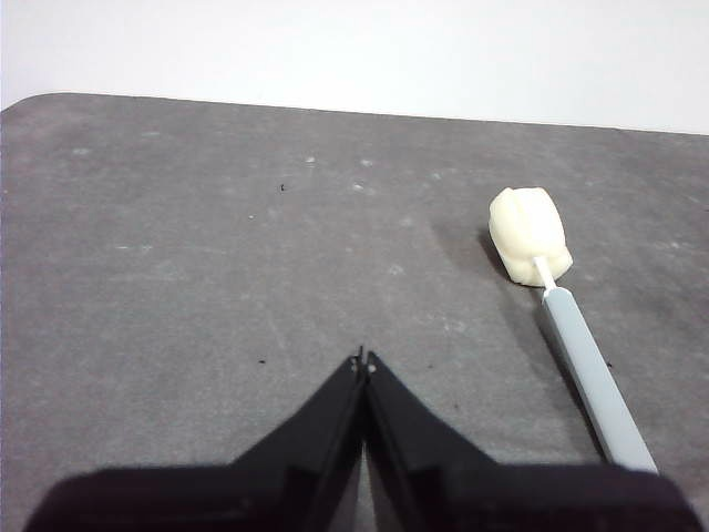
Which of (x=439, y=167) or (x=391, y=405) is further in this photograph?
(x=439, y=167)

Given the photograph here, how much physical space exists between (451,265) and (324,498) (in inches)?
13.38

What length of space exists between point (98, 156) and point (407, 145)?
345mm

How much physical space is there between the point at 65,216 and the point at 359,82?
0.432 m

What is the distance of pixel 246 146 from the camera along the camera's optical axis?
571mm

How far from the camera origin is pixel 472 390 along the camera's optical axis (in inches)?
11.43

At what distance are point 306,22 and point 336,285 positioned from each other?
0.438 meters

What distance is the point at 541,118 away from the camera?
0.750 m

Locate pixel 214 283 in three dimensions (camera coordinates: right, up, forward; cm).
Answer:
(-10.4, -1.1, 35.2)

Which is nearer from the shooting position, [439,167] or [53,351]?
[53,351]

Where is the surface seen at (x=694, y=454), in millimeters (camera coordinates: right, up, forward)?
(176, -100, 268)

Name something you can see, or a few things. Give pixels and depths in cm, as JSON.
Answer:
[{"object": "cup brush", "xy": [555, 311], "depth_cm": 32.6}]

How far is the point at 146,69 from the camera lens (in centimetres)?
66.6

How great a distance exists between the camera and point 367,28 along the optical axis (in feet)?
2.165

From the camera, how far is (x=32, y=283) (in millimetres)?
332

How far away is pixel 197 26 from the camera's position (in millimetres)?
643

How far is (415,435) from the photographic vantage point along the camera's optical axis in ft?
0.287

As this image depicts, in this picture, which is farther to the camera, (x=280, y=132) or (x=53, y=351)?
(x=280, y=132)
